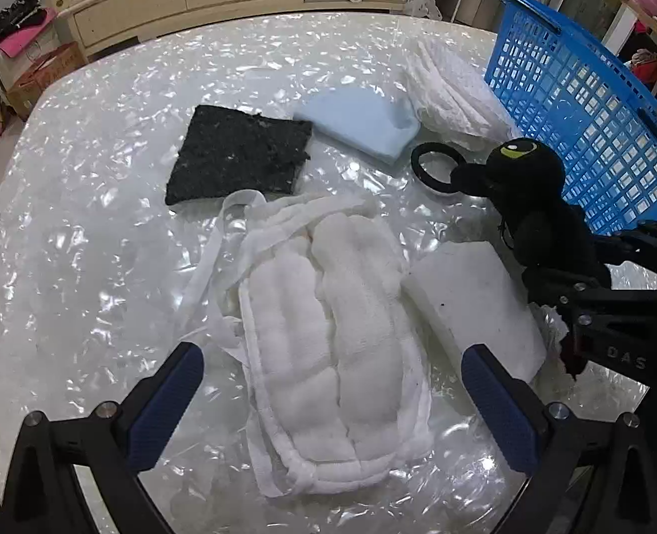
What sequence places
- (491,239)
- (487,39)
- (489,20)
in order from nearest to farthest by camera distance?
(491,239) → (487,39) → (489,20)

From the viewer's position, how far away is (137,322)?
0.149 metres

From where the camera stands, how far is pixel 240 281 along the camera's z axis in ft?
0.542

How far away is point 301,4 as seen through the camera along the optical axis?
1.082 meters

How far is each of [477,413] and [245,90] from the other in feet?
0.989

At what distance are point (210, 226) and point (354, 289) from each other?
0.096m

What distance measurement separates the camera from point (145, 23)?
0.860 m

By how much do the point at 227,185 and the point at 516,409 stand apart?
0.605ft

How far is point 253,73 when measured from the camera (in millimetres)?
244

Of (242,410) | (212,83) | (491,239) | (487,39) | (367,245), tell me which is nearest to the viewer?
(242,410)

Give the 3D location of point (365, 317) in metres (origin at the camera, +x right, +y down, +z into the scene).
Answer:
(0.018, 0.024, 0.143)

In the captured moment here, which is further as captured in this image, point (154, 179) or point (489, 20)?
point (489, 20)

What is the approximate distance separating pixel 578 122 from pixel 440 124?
0.384 ft

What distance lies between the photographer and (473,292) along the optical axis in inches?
6.10

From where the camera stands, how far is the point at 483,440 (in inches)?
5.53

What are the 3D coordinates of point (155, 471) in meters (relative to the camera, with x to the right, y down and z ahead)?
(-0.092, 0.111, 0.117)

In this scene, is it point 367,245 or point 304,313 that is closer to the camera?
point 304,313

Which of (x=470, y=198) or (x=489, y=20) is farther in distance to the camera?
(x=489, y=20)

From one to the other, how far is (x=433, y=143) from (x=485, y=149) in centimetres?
4.4

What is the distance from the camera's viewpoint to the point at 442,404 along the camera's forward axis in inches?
5.85

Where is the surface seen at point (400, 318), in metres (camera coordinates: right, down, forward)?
(0.037, 0.027, 0.152)

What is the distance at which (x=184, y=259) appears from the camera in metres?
0.167

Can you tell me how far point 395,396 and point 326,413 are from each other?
3.2 centimetres
